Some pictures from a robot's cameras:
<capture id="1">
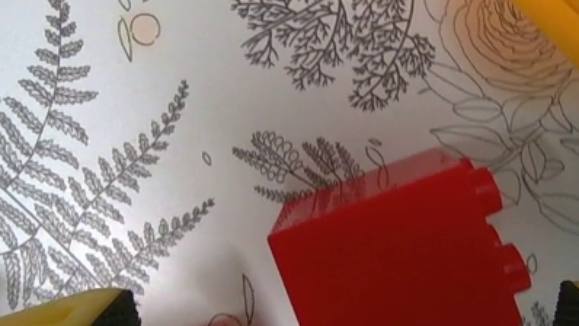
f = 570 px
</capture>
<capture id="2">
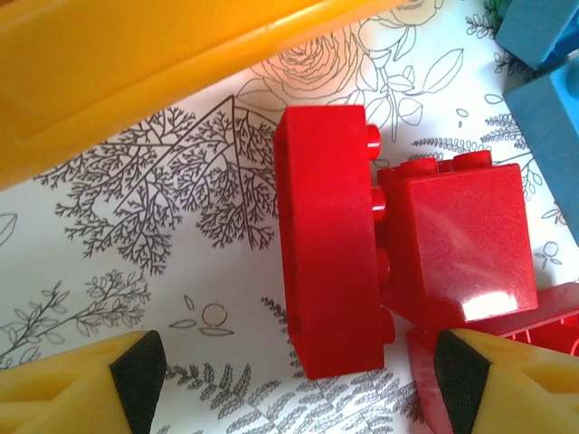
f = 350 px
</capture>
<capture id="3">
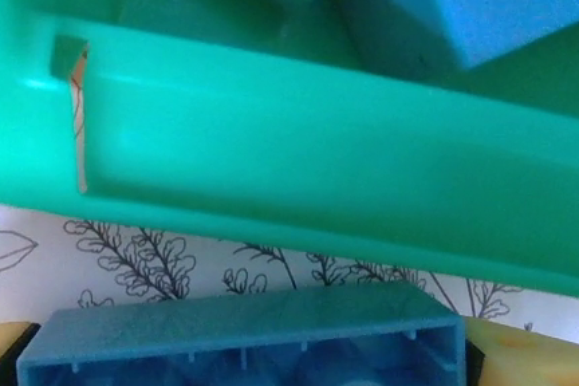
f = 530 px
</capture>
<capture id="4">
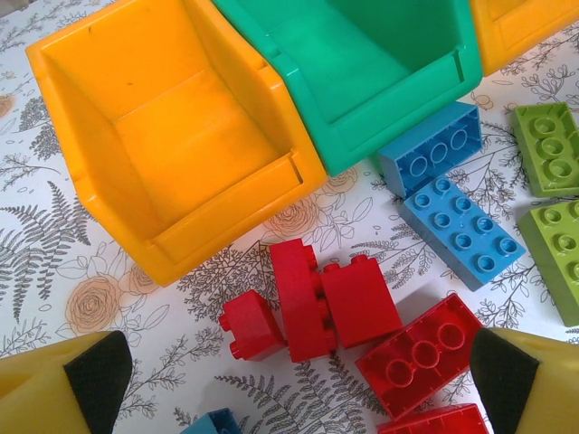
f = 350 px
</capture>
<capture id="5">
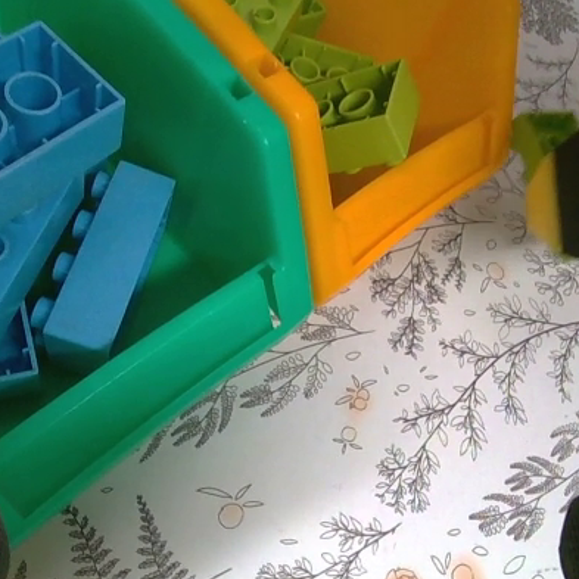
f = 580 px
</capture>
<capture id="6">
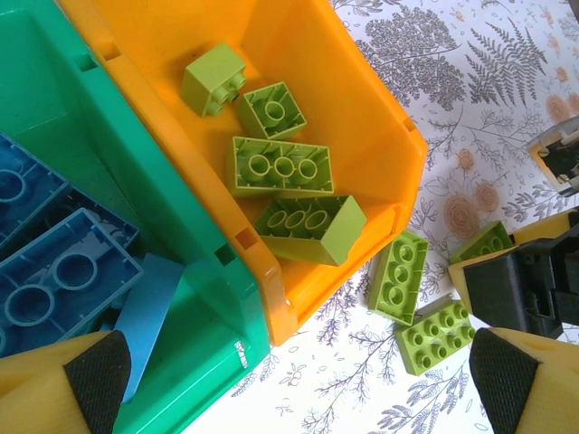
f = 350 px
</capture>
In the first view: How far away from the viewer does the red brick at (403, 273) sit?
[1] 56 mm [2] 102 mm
[2]
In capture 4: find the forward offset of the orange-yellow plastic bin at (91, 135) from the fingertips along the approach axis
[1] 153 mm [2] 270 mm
[1]
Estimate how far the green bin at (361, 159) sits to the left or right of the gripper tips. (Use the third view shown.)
right by 13 mm
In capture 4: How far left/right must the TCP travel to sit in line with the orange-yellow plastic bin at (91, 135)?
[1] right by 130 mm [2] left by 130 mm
[2]
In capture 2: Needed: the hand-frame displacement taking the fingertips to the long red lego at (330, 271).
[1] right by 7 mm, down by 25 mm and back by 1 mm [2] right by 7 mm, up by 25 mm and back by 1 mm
[2]
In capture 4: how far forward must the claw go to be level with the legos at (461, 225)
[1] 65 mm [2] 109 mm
[2]
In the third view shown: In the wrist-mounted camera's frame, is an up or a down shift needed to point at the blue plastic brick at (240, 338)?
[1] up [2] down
[1]
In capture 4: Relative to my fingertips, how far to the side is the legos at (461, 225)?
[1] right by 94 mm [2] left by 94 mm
[1]
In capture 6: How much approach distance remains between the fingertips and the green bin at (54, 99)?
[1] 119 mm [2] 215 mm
[1]
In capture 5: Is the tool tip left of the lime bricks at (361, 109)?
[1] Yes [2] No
[1]
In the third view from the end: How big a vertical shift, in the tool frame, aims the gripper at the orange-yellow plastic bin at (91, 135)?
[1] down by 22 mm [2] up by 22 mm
[2]
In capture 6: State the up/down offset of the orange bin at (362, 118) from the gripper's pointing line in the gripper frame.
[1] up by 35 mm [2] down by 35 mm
[1]
